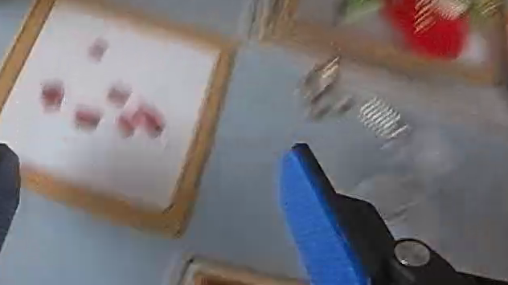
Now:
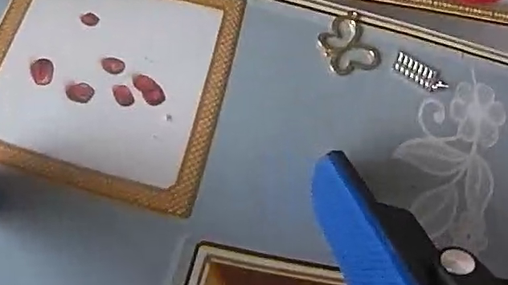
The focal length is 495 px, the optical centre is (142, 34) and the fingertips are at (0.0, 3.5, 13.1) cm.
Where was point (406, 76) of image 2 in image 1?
[371, 121]
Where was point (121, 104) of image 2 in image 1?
[124, 132]
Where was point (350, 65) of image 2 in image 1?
[324, 108]
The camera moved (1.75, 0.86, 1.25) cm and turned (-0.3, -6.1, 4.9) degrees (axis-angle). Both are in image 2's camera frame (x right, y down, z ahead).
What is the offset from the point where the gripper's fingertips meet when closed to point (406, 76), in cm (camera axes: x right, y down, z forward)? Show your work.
Match in image 1: (371, 121)
Lens distortion: large, but it has little effect on this depth
Corrected for the turn = (371, 121) rotated by (0.3, 6.1, -4.9) degrees = (445, 100)
Disparity in x = 445 − 406 = 39 px
Pixels from centre = 445 − 142 = 303 px
Depth = (focal length × move right − pixels from centre × move ahead) / disparity = (495 × 1.75 − 303 × 1.25) / 39 = (866.25 − 378.75) / 39 = 487.5 / 39 = 12.5 cm
Right of the camera ≈ 7.4 cm
Down from the camera ≈ 1.2 cm
Offset = (right, down, depth) − fingertips = (7.4, 1.2, 12.5) − (0.0, 3.5, 13.1) = (7.4, -2.3, -0.6) cm
Between the fingers? no
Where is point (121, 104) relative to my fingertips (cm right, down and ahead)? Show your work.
Match in image 1: (124, 132)
Lens distortion: small
Corrected for the turn = (124, 132) rotated by (0.3, 6.1, -4.9) degrees = (185, 128)
Disparity in x = 185 − 121 = 64 px
Pixels from centre = 185 − 142 = 43 px
Depth = (focal length × move right − pixels from centre × move ahead) / disparity = (495 × 1.75 − 43 × 1.25) / 64 = (866.25 − 53.75) / 64 = 812.5 / 64 = 12.7 cm
Right of the camera = (x − centre x) × depth / focal length = (121 − 142) × 12.7 / 495 = -0.5 cm
Down from the camera = (y − centre y) × depth / focal length = (104 − 34) × 12.7 / 495 = 1.8 cm
Offset = (right, down, depth) − fingertips = (-0.5, 1.8, 12.7) − (0.0, 3.5, 13.1) = (-0.5, -1.7, -0.4) cm
Between the fingers? maybe
